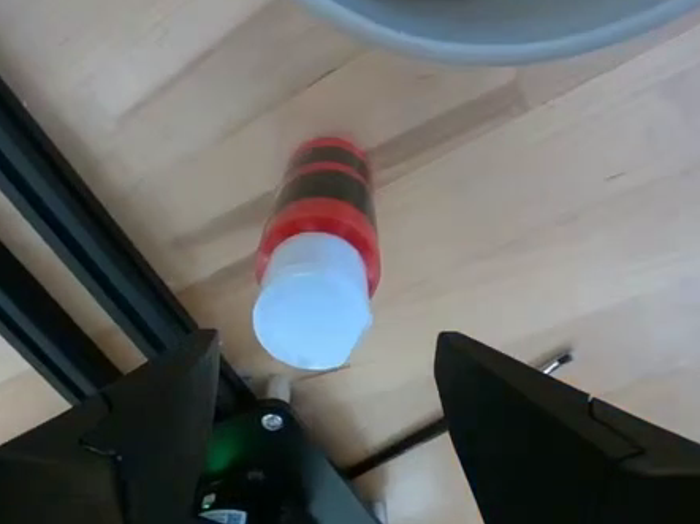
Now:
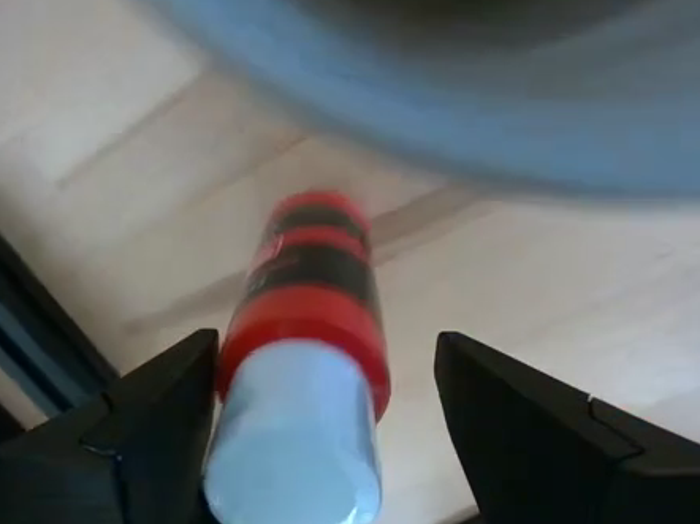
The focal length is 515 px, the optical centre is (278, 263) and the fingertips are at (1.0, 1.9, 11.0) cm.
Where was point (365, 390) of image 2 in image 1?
[363, 270]
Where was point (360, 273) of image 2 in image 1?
[362, 195]
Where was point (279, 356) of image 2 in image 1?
[302, 242]
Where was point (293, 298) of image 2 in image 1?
[312, 205]
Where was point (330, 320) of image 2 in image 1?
[341, 220]
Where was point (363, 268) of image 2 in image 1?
[364, 191]
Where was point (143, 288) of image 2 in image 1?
[186, 208]
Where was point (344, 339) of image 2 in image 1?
[350, 235]
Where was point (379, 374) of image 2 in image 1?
[373, 262]
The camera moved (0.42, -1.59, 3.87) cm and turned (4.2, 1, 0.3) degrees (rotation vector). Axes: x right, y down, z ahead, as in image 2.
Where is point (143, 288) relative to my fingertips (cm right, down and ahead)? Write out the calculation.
Same point in image 1: (186, 208)
Lens distortion: small
With the camera's turn undone = (186, 208) rotated by (-4.2, -1, -0.3) degrees = (177, 246)
Shift in y = 246 − 288 = -42 px
Pixels from centre = 246 − 263 = -17 px
Depth = (focal length × move down − pixels from centre × move ahead) / shift = (515 × (-1.59) − (-17) × 3.87) / (-42) = (-818.85 − (-65.79)) / (-42) = -753.06 / (-42) = 17.9 cm
Right of the camera = (x − centre x) × depth / focal length = (143 − 278) × 17.9 / 515 = -4.7 cm
Down from the camera = (y − centre y) × depth / focal length = (288 − 263) × 17.9 / 515 = 0.9 cm
From the fingertips = (right, down, depth) − fingertips = (-4.7, 0.9, 17.9) − (1.0, 1.9, 11.0) = (-5.7, -1.0, 6.9) cm
Would the fingertips close on that exact spot? no
